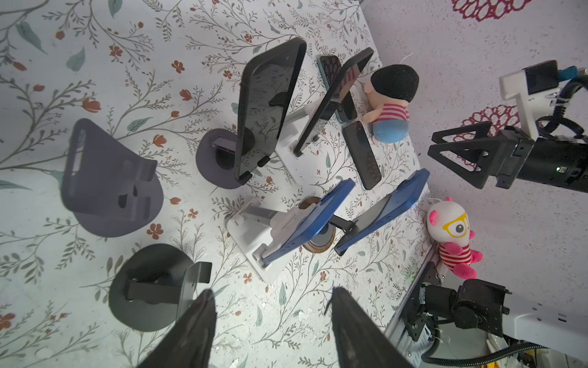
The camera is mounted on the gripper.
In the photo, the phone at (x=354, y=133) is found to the right of the gripper.
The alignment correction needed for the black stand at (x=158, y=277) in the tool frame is 13.0 cm left and 10.5 cm down.
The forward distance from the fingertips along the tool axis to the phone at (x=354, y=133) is 40.6 cm.
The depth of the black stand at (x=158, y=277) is 23.0 cm.
